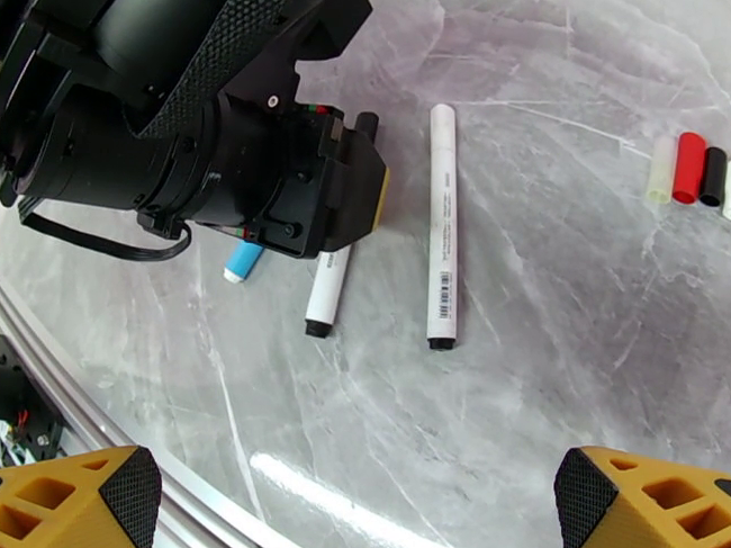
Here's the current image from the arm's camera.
Prompt: Scanning the photo from left to right, which object comes up first: the blue pen at (237, 268) or the red cap at (691, 151)?
Response: The blue pen

Prompt: Seen from the reverse side of a transparent slide of this photo, which side of the white pen at (444, 174) is the red cap at (691, 151) on: right or left?
Response: Left

Prompt: Once the photo is flipped left to right, which side of the frame holds the blue pen at (237, 268), left or right?
Response: Right

